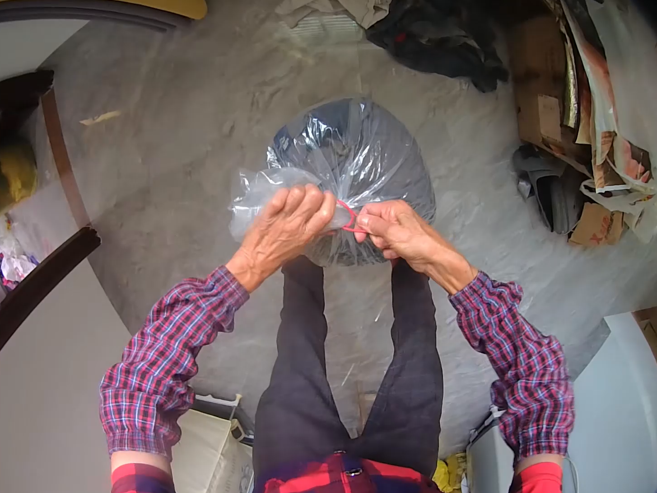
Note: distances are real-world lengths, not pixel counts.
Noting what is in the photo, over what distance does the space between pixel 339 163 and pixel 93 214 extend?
3.966 ft

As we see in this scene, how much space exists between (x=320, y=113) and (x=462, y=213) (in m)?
0.685

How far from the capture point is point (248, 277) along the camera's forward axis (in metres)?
0.320

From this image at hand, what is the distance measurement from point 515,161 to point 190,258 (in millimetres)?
1219

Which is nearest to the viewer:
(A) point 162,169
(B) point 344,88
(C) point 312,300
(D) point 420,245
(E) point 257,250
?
(D) point 420,245

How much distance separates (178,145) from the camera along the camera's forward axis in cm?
78.0

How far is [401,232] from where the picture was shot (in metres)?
0.285

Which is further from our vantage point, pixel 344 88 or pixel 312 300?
pixel 344 88

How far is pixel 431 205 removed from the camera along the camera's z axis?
379 mm

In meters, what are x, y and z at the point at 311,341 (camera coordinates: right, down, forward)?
(-0.030, 0.183, 0.518)

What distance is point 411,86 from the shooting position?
65.8 centimetres

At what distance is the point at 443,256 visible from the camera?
27.5cm

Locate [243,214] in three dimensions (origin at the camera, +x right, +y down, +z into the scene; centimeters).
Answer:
(-9.9, -3.8, 31.6)

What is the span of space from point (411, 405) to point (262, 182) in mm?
417

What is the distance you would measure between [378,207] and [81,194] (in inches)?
50.15

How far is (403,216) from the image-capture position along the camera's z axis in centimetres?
30.0

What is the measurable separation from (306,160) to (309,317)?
338mm

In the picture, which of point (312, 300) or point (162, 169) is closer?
point (312, 300)

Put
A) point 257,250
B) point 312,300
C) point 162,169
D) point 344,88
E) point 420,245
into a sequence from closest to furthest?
point 420,245 → point 257,250 → point 312,300 → point 344,88 → point 162,169

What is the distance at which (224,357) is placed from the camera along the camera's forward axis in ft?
4.362

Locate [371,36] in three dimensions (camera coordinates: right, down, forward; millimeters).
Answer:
(135, -562, 586)

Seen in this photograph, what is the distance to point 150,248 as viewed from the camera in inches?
39.47
